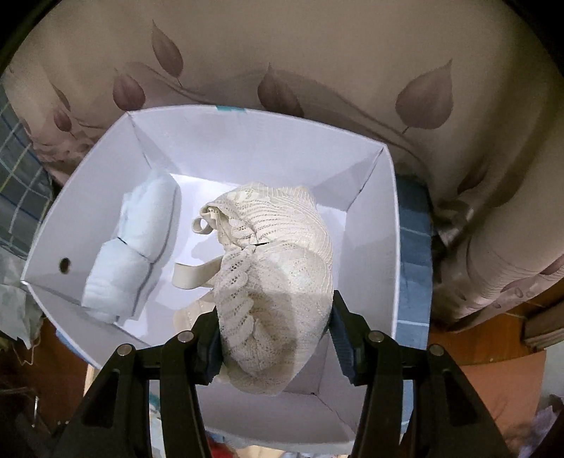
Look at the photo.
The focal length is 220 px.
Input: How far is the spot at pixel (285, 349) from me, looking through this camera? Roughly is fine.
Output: around 9 cm
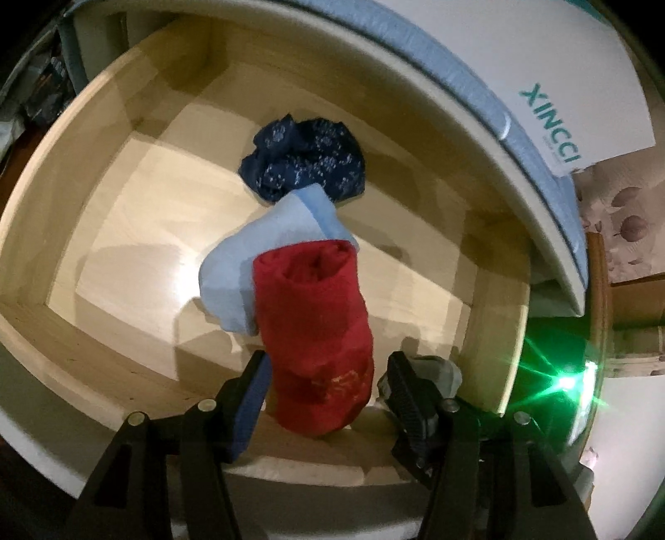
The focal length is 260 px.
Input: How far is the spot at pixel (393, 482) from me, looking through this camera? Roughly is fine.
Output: around 13 cm
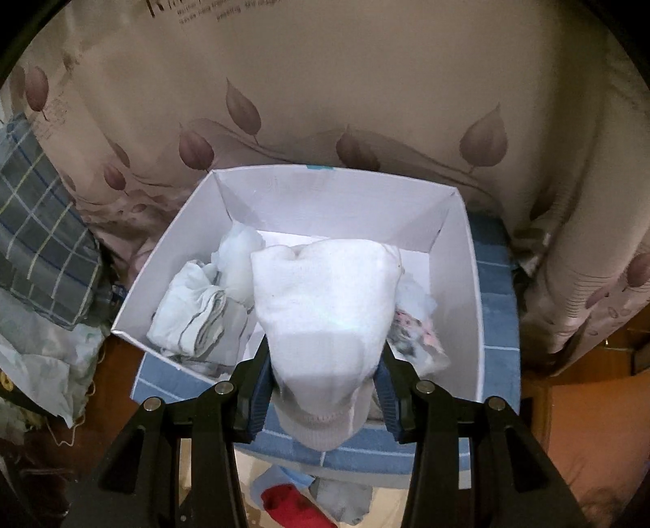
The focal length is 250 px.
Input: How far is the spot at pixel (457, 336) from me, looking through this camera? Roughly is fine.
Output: around 18 cm
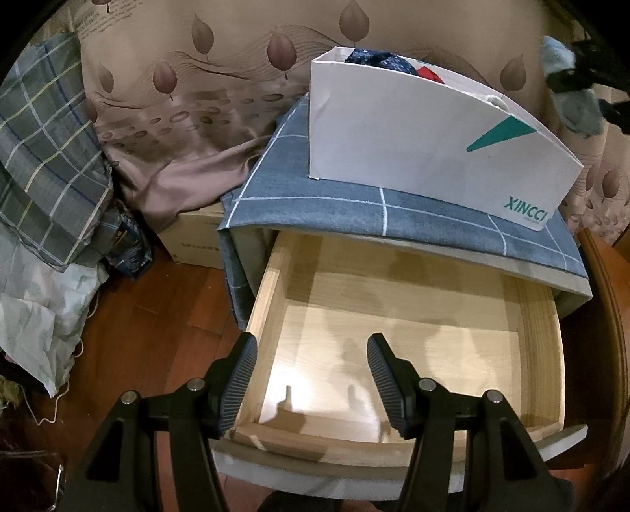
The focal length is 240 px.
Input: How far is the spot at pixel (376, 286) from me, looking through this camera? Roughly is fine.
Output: around 32 cm
